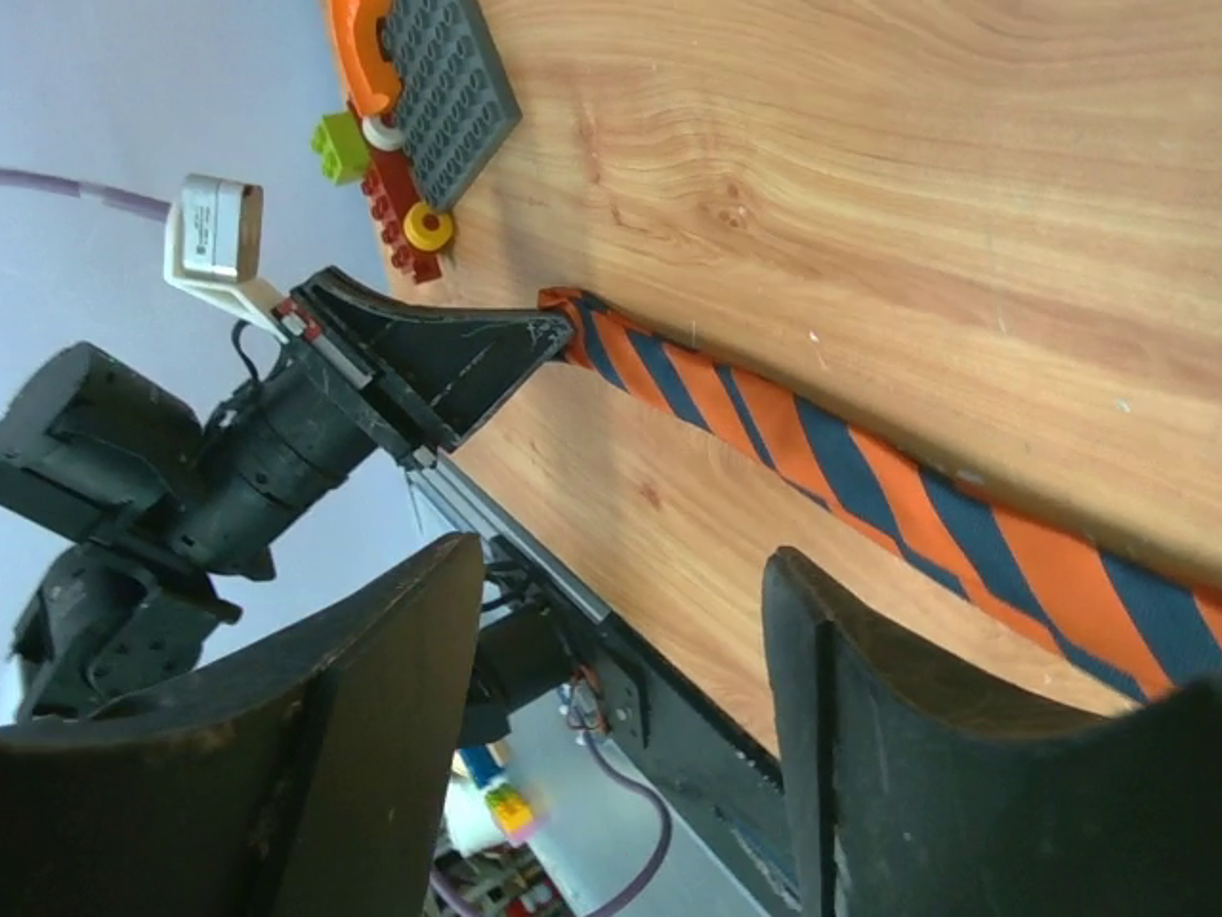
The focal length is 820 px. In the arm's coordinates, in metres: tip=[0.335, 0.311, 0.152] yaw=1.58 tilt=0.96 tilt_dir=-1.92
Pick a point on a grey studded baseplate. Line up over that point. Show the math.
Grey studded baseplate: at (459, 113)
Spot straight below the gripper: (1037, 351)
Error right in the picture ≈ -0.315 m
Error up in the picture ≈ 0.016 m
Picture right, in the arm's axes = (cos(yaw), sin(yaw)) = (cos(1.58), sin(1.58)) = (-0.009, 1.000)
Picture up, in the arm's axes = (-sin(yaw), cos(yaw)) = (-1.000, -0.009)
Move = error right × picture right + error up × picture up = -0.315 × (-0.009, 1.000) + 0.016 × (-1.000, -0.009) = (-0.013, -0.315) m
New position = tip + move = (0.335, 0.311) + (-0.013, -0.315) = (0.322, -0.004) m
Distance to move = √((-0.013)² + (-0.315)²) = 0.315 m
Already lined up (within 0.02 m)? 0.315 ≥ 0.02, so no
